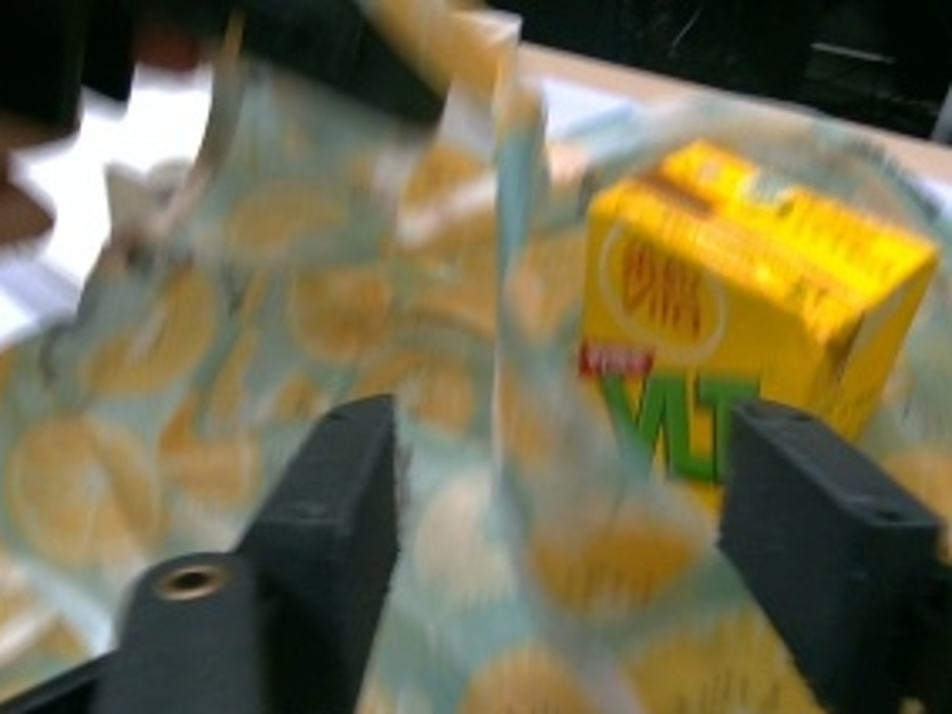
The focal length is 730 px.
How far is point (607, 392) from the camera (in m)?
0.19
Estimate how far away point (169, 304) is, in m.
0.21
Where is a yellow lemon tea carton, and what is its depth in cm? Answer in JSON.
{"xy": [755, 287], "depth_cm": 14.0}
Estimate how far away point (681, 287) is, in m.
0.15
